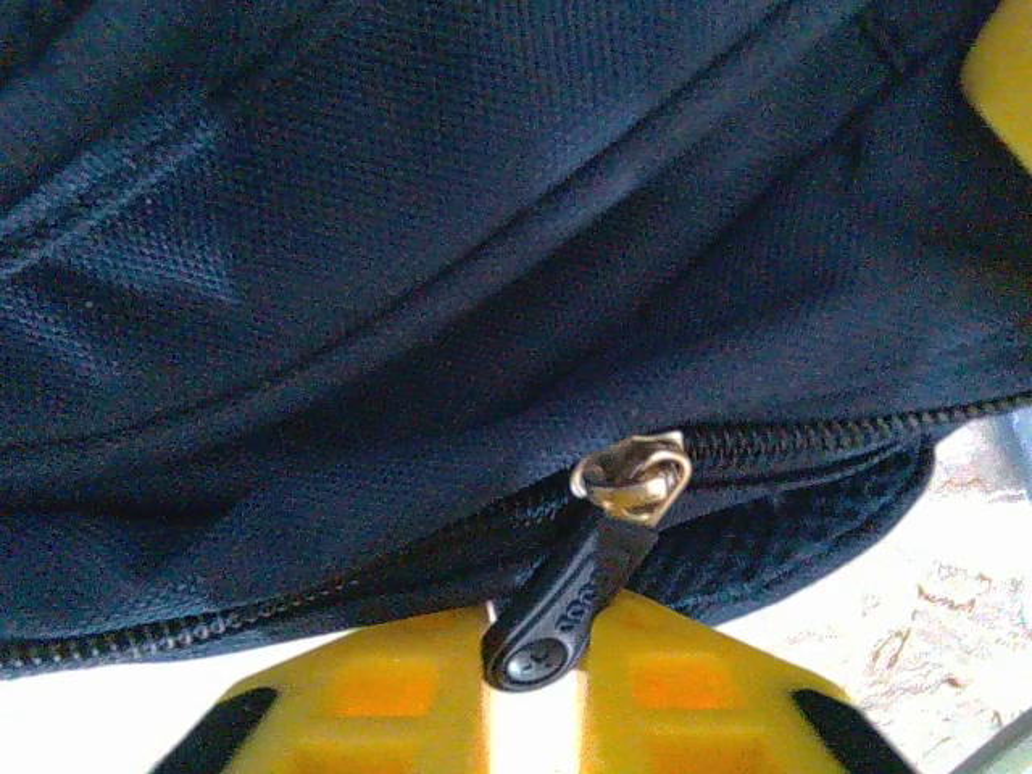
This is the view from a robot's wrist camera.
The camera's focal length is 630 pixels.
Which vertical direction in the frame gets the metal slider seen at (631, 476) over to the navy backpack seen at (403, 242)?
up
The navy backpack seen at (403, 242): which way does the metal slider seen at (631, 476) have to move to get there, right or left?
left
